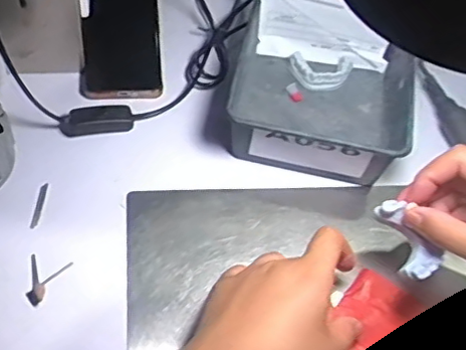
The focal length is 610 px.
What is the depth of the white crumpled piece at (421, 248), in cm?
44.8
